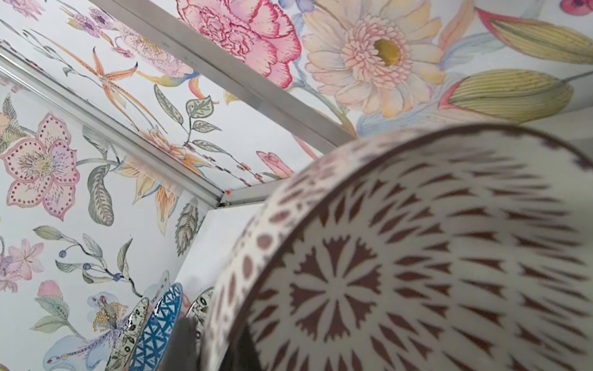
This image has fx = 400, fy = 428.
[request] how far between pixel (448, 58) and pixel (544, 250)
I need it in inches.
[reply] 6.9
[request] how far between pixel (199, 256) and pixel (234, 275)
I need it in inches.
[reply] 24.0
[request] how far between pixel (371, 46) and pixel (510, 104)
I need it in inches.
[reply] 3.6
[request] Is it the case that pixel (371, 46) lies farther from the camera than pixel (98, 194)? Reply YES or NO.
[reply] NO
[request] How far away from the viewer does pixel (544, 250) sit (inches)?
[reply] 5.2
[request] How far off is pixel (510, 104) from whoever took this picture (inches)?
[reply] 11.4
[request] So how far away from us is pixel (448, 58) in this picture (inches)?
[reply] 10.9
